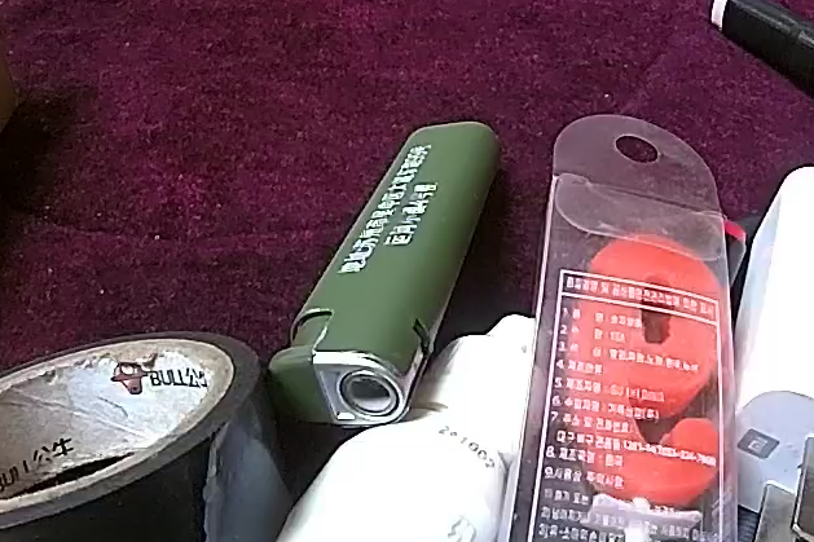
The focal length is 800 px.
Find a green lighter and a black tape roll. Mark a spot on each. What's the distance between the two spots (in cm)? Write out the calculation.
Green lighter: pixel (366, 326), depth ≈ 10.8 cm
Black tape roll: pixel (86, 496), depth ≈ 7.2 cm
Difference in the image plane ≈ 3.1 cm
Depth difference = 10.8 - 7.2 = 3.6 cm
Total distance = sqrt(difference in the image plane^2 + depth difference^2) = sqrt(3.1^2 + 3.6^2) = 4.8 cm
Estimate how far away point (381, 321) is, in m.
0.109
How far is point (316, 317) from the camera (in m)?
0.113
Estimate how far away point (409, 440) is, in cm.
9.9
